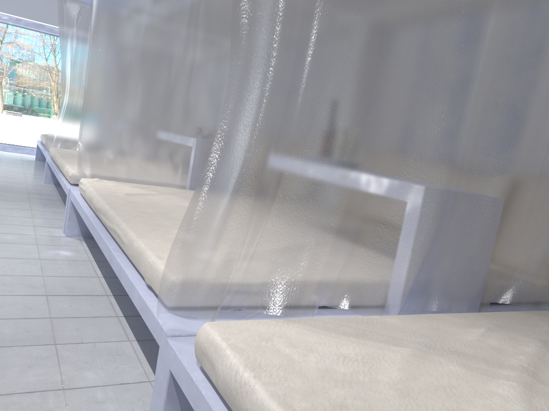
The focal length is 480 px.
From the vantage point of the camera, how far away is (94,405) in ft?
4.31

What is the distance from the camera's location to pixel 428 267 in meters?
1.53

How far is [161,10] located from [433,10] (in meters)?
2.25

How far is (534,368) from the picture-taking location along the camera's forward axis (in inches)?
40.3

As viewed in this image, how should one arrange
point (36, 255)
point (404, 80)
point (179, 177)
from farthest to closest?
point (179, 177), point (36, 255), point (404, 80)

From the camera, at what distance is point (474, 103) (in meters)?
1.54

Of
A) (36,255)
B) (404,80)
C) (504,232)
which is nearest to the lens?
(404,80)

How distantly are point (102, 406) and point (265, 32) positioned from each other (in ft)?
3.56

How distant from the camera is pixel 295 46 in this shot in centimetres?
115

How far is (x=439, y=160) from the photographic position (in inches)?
55.6

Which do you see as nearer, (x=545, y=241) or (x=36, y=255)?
(x=545, y=241)

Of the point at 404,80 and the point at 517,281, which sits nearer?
the point at 404,80

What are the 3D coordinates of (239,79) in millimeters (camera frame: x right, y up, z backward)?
(-86, 309, -1164)

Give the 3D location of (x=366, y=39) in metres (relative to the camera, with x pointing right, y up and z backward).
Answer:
(0.24, 0.43, -1.23)

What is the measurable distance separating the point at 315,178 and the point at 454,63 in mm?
553

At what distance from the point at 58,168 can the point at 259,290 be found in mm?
3286

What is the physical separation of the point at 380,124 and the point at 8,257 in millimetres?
2051

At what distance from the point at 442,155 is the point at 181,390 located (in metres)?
0.97

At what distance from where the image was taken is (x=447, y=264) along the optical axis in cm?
161

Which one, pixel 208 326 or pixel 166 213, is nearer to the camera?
pixel 208 326

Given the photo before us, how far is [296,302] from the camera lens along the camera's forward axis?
124 cm

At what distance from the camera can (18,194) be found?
4116mm

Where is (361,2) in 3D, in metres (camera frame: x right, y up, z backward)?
(0.22, 0.52, -1.21)
